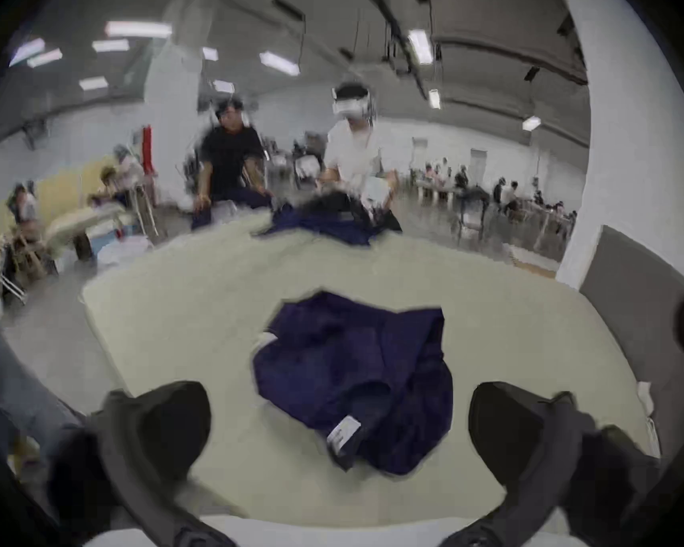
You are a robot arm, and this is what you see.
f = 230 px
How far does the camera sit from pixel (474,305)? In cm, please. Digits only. 58.0
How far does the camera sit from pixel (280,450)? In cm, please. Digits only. 23.6
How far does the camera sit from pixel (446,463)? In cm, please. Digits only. 22.3
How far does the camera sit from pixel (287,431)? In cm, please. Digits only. 26.4
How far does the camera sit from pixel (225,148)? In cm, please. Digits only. 133.8
